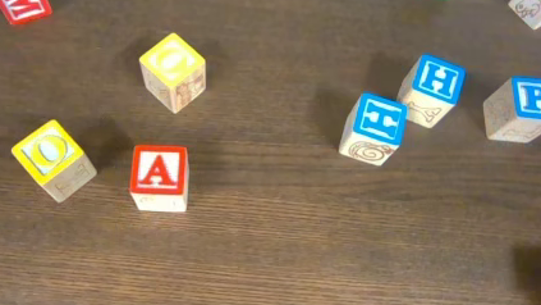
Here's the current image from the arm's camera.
From the image, the width of the block @ column 54, row 160 is estimated at 4.1cm.
